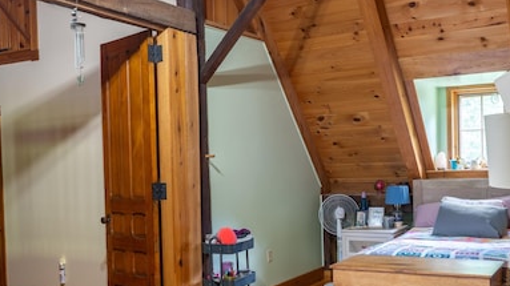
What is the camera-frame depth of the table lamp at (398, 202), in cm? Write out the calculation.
Edges: (398, 183), (398, 221)
Actual size across the view ≈ 36.6 cm
Apparent size = 221 − 183 = 38 px
Focal length ≈ 560 px
Depth = focal length × actual size ÷ apparent size = 560 × 36.6 ÷ 38 = 539.4 cm
